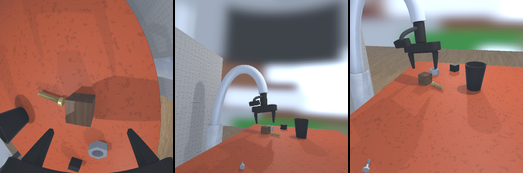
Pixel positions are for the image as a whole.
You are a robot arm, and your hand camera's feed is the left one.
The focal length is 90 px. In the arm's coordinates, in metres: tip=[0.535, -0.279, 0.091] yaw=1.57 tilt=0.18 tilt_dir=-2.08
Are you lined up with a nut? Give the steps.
Nut: at (98, 146)
Spot straight below the gripper: (94, 115)
Error right in the image ≈ 0.010 m
Error up in the image ≈ -0.062 m
Image right, in the arm's axes = (cos(yaw), sin(yaw)) = (cos(1.57), sin(1.57)) = (0.001, 1.000)
Image up, in the arm's axes = (-sin(yaw), cos(yaw)) = (-1.000, 0.001)
Move = error right × image right + error up × image up = 0.010 × (0.001, 1.000) + (-0.062) × (-1.000, 0.001) = (0.062, 0.010) m
New position = tip + move = (0.535, -0.279) + (0.062, 0.010) = (0.597, -0.269) m
Length of the move = √(0.062² + 0.010²) = 0.063 m
Lined up (within 0.02 m)? 0.063 ≥ 0.02, so no
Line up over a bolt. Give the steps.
Bolt: at (52, 98)
Spot straight below the gripper: (94, 115)
Error right in the image ≈ -0.075 m
Error up in the image ≈ 0.032 m
Image right, in the arm's axes = (cos(yaw), sin(yaw)) = (cos(1.57), sin(1.57)) = (0.001, 1.000)
Image up, in the arm's axes = (-sin(yaw), cos(yaw)) = (-1.000, 0.001)
Move = error right × image right + error up × image up = -0.075 × (0.001, 1.000) + 0.032 × (-1.000, 0.001) = (-0.032, -0.075) m
New position = tip + move = (0.535, -0.279) + (-0.032, -0.075) = (0.503, -0.354) m
Length of the move = √((-0.032)² + (-0.075)²) = 0.082 m
Lined up to begin with (within 0.02 m)? 0.082 ≥ 0.02, so no
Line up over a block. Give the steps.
Block: at (80, 109)
Spot straight below the gripper: (94, 115)
Error right in the image ≈ -0.016 m
Error up in the image ≈ 0.030 m
Image right, in the arm's axes = (cos(yaw), sin(yaw)) = (cos(1.57), sin(1.57)) = (0.001, 1.000)
Image up, in the arm's axes = (-sin(yaw), cos(yaw)) = (-1.000, 0.001)
Move = error right × image right + error up × image up = -0.016 × (0.001, 1.000) + 0.030 × (-1.000, 0.001) = (-0.030, -0.016) m
New position = tip + move = (0.535, -0.279) + (-0.030, -0.016) = (0.505, -0.295) m
Length of the move = √((-0.030)² + (-0.016)²) = 0.034 m
Lined up to begin with (within 0.02 m)? 0.034 ≥ 0.02, so no
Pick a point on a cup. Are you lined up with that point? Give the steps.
Cup: at (9, 123)
Spot straight below the gripper: (94, 115)
Error right in the image ≈ -0.167 m
Error up in the image ≈ -0.015 m
Image right, in the arm's axes = (cos(yaw), sin(yaw)) = (cos(1.57), sin(1.57)) = (0.001, 1.000)
Image up, in the arm's axes = (-sin(yaw), cos(yaw)) = (-1.000, 0.001)
Move = error right × image right + error up × image up = -0.167 × (0.001, 1.000) + (-0.015) × (-1.000, 0.001) = (0.015, -0.167) m
New position = tip + move = (0.535, -0.279) + (0.015, -0.167) = (0.550, -0.446) m
Length of the move = √(0.015² + (-0.167)²) = 0.168 m
Lined up (within 0.02 m)? 0.168 ≥ 0.02, so no
